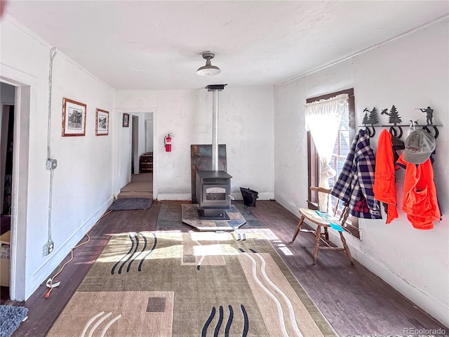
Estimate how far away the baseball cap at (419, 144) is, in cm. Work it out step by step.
Edge pixels: (418, 128), (418, 164)
True size ≈ 27.1 cm
Size in the image = 164 − 128 = 36 px
Focal length ≈ 240 px
Distance from the camera = focal length × true size ÷ size in the image = 240 × 27.1 ÷ 36 = 180.7 cm
